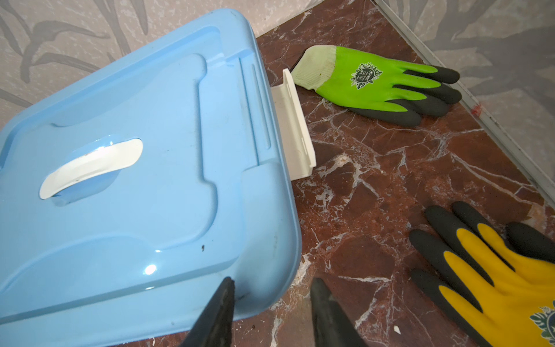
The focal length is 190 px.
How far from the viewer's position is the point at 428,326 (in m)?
0.21

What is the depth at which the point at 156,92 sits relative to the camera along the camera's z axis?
18.0cm

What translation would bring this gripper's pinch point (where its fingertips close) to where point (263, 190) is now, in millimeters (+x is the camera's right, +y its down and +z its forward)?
(-3, -42, 18)

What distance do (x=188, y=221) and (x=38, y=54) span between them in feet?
1.80

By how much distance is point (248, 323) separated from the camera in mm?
260

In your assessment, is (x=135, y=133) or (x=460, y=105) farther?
(x=460, y=105)

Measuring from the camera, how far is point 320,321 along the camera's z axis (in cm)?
7.6

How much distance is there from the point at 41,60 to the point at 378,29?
663 millimetres

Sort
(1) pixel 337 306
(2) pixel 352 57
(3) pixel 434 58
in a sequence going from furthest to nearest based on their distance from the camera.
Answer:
(3) pixel 434 58 > (2) pixel 352 57 > (1) pixel 337 306

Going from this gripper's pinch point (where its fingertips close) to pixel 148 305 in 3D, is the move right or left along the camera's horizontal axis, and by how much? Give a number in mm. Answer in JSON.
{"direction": "left", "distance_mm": 68}

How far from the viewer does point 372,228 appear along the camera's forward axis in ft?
0.83

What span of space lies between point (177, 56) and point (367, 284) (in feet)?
1.03

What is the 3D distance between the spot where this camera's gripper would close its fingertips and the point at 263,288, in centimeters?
0.3

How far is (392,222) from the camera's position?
0.820ft

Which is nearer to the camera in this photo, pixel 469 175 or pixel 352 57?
pixel 469 175

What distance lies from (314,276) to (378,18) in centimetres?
43.1

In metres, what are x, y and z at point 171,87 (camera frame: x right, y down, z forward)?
(-0.089, -0.074, 0.176)

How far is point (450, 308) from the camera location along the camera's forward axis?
192 millimetres

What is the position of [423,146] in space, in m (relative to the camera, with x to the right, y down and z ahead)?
(0.210, -0.036, 0.268)

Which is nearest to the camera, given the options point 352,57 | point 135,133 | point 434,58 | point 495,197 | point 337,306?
point 337,306

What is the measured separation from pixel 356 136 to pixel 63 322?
0.35 metres

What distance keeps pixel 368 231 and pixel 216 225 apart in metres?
0.21

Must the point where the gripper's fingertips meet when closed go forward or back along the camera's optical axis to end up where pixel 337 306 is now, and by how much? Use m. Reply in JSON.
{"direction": "back", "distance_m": 0.021}

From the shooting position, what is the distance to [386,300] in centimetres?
22.6

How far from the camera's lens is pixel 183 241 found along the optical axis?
12.2cm

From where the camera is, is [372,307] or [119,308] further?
[372,307]

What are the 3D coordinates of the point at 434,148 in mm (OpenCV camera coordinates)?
(221, -33, 263)
